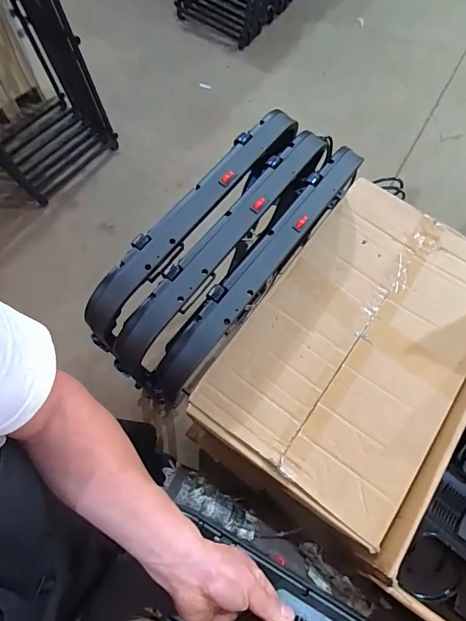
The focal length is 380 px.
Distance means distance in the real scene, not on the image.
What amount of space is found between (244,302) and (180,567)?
312 mm

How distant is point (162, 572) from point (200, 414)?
0.677 feet

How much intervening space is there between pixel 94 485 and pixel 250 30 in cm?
271.6

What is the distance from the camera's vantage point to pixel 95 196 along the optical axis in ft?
6.280

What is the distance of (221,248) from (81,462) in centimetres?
31.8

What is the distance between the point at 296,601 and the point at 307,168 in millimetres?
602

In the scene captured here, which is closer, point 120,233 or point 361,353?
point 361,353

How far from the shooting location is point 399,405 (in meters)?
0.597

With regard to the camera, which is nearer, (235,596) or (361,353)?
(235,596)

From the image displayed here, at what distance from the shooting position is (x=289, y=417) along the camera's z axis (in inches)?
23.34

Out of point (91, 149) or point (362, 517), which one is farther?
point (91, 149)

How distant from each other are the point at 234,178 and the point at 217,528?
519mm

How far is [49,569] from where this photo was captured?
0.439m

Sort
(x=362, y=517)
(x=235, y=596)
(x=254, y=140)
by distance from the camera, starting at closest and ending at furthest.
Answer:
(x=235, y=596) < (x=362, y=517) < (x=254, y=140)

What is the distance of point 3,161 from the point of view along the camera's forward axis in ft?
5.546

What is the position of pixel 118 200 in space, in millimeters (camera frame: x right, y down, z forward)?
(-577, -551, 1925)

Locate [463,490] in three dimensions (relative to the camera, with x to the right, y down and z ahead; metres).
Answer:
(0.382, 0.298, 0.634)

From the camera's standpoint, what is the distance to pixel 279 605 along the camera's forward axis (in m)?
0.439

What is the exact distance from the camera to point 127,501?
432 mm

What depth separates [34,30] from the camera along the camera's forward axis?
1.841 m

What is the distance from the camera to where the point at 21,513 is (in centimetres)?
41.0

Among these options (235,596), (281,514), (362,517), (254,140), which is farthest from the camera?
(281,514)

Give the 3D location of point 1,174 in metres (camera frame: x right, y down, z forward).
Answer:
(-1.119, -0.656, 1.855)
